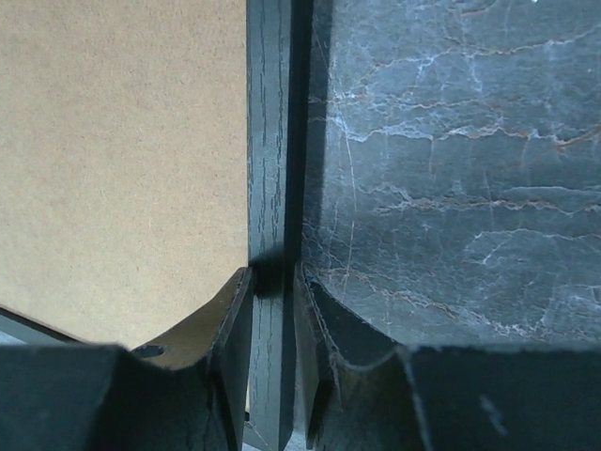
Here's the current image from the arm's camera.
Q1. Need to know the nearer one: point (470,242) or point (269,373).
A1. Point (470,242) is in front.

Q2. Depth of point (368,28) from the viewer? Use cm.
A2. Its depth is about 11.9 cm.

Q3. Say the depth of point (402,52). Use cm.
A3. 11.8 cm.

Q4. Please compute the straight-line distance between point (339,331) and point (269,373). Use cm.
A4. Approximately 9.5 cm.

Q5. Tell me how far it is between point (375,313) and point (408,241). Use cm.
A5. Somewhere around 3.2 cm.

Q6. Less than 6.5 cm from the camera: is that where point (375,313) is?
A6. no

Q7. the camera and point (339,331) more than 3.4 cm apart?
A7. yes

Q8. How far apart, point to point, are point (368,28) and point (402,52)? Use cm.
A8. About 1.2 cm apart.

